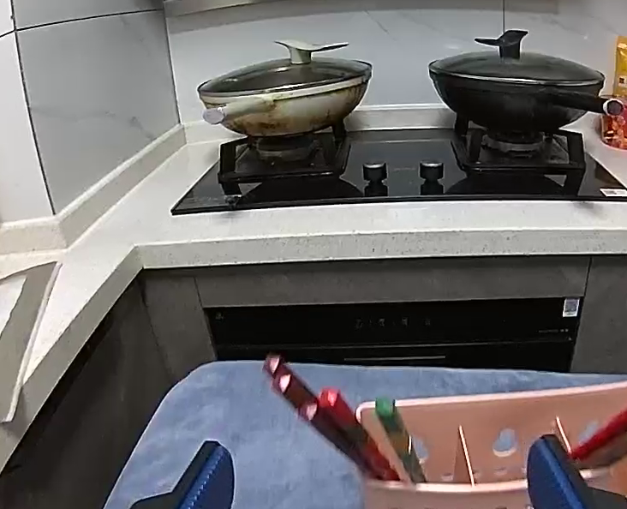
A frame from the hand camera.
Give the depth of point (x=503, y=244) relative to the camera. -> Point (x=503, y=244) sits about 694 millimeters away.
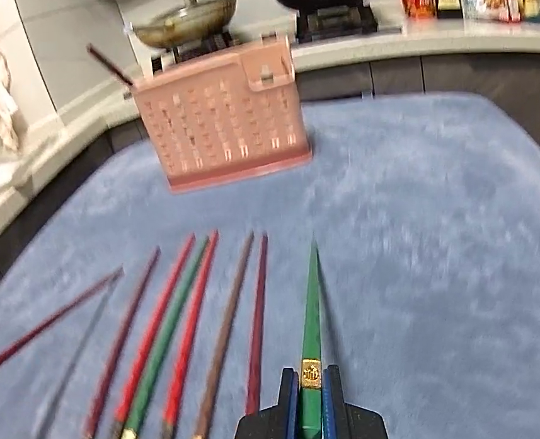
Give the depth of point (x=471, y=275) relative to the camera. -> Point (x=471, y=275) sits about 251 millimeters away.
